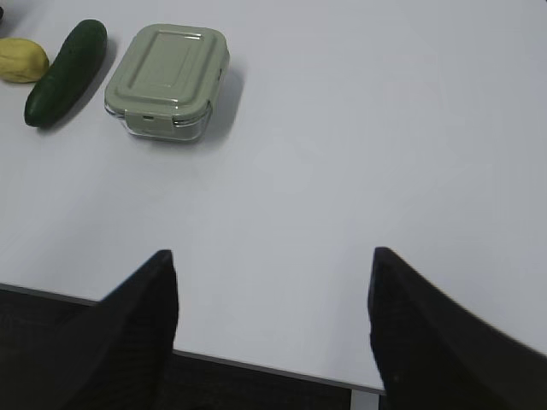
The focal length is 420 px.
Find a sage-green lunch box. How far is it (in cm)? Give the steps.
Location: (164, 85)
Edge pixels: (119, 66), (217, 95)
Apparent size = sqrt((217 - 119)^2 + (95 - 66)^2) = 102 px
Real size: about 10.4 cm
Distance from the camera = focal length * real size / apparent size = 420 * 10.4 / 102 = 42.8 cm
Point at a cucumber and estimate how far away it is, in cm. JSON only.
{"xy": [74, 67], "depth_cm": 46.0}
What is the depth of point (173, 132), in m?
0.410
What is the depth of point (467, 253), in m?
0.370
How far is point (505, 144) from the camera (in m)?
0.443
